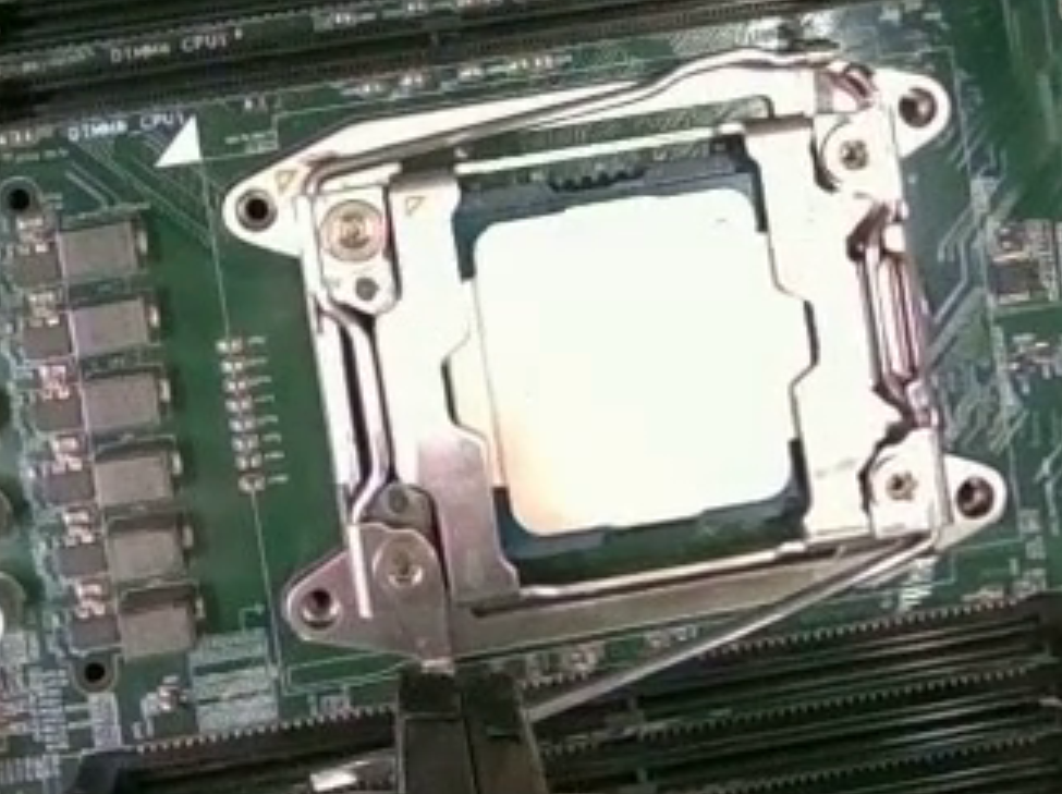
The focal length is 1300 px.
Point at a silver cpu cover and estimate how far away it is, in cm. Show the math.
Location: (612, 312)
Edges: (325, 397), (920, 307)
Apparent size = √((920 - 325)² + (397 - 307)²) = 602 px
Real size ≈ 8.3 cm
Depth = focal length · real size / apparent size = 1300 · 8.3 / 602 = 17.9 cm
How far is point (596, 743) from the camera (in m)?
0.178
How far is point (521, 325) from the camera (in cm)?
17.4
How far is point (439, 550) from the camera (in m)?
0.176
